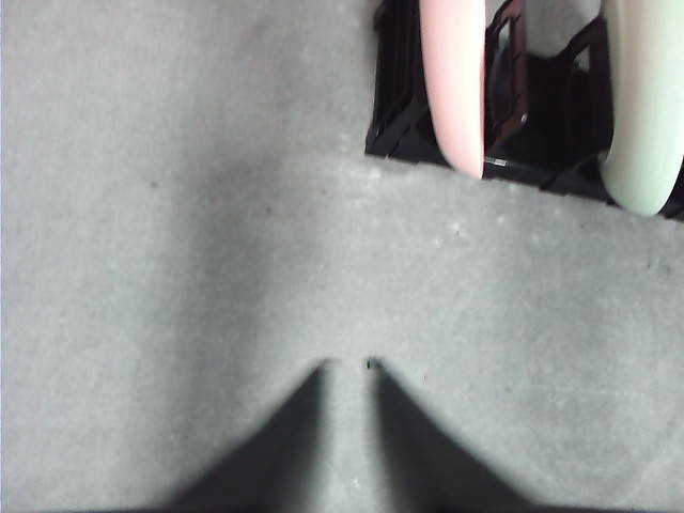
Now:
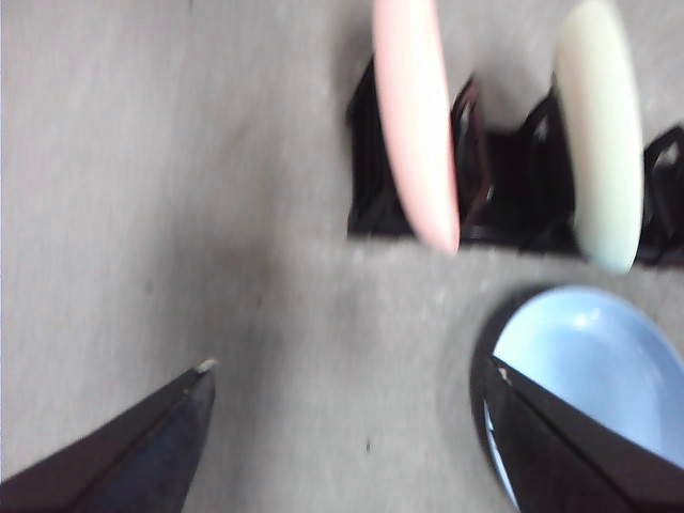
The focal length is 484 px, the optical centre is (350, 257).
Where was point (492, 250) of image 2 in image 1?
[514, 183]
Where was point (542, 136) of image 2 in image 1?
[583, 64]
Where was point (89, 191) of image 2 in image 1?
[93, 74]
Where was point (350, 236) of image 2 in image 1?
[367, 152]
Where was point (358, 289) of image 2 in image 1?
[371, 208]
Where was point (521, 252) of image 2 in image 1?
[542, 188]
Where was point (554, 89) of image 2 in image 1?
[605, 9]
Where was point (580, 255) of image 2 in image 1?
[605, 196]
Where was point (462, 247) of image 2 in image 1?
[485, 175]
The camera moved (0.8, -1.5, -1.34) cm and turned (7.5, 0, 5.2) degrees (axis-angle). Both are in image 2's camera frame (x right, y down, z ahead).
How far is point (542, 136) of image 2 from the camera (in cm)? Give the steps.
Same point in image 1: (583, 64)
Lens distortion: small
Corrected for the turn = (583, 64) rotated by (-7.5, 0, -5.2) degrees = (558, 115)
Disparity in y = 115 − 136 = -21 px
Pixels from centre = 115 − 257 = -142 px
Depth = (focal length × move down − pixels from centre × move ahead) / disparity = (484 × (-1.5) − (-142) × (-1.34)) / (-21) = (-726 − 190.28) / (-21) = -916.28 / (-21) = 43.6 cm
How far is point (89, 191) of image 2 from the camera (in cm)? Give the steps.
Same point in image 1: (93, 74)
Lens distortion: small
Corrected for the turn = (93, 74) rotated by (-7.5, 0, -5.2) degrees = (90, 166)
Disparity in y = 166 − 191 = -25 px
Pixels from centre = 166 − 257 = -91 px
Depth = (focal length × move down − pixels from centre × move ahead) / disparity = (484 × (-1.5) − (-91) × (-1.34)) / (-25) = (-726 − 121.94) / (-25) = -847.94 / (-25) = 33.9 cm
